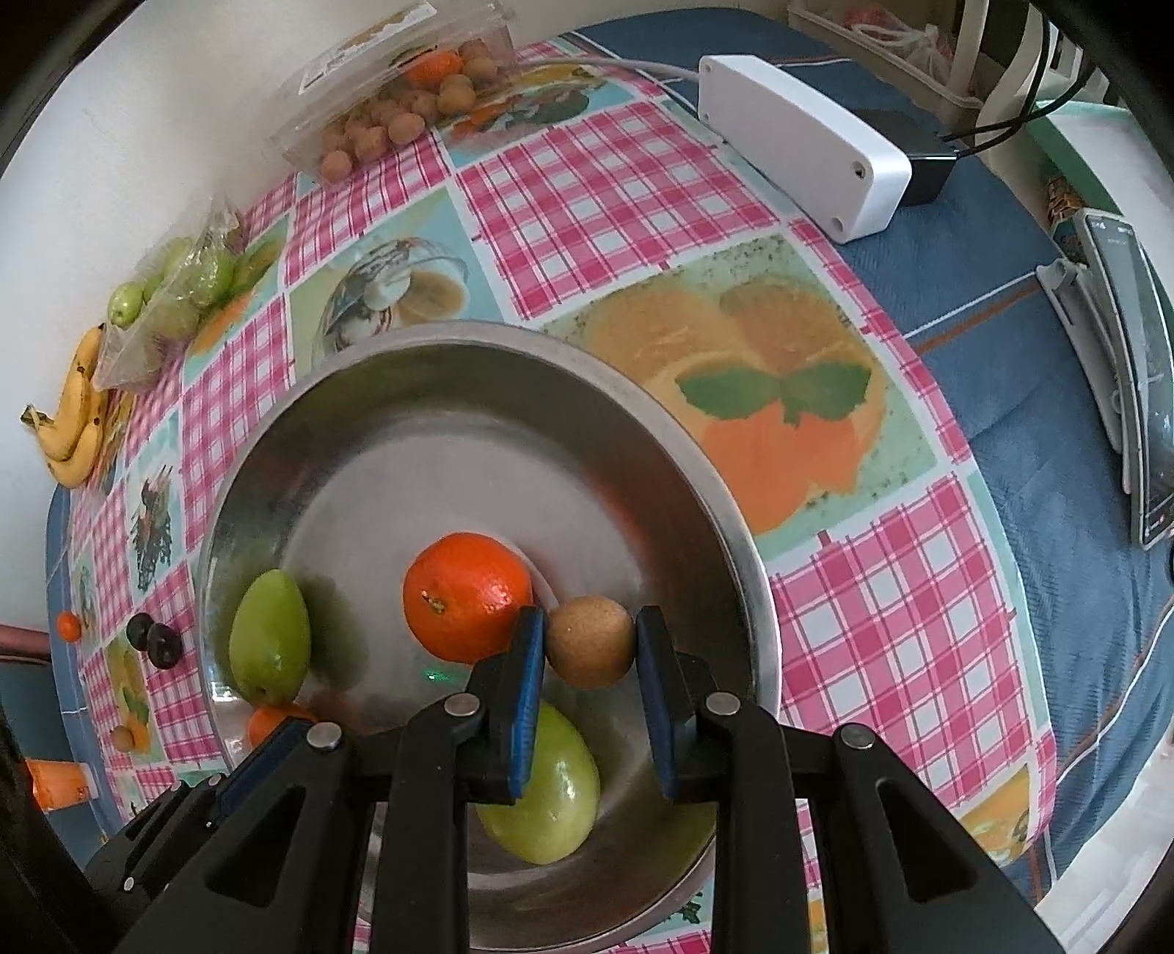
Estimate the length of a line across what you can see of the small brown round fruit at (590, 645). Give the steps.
True span ~ 2.6 cm
Opposite edges: (590, 594), (590, 689)
Span in the image = 689 - 594 = 95 px
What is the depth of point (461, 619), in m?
0.117
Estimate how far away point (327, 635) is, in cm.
16.2
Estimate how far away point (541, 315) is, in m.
0.166
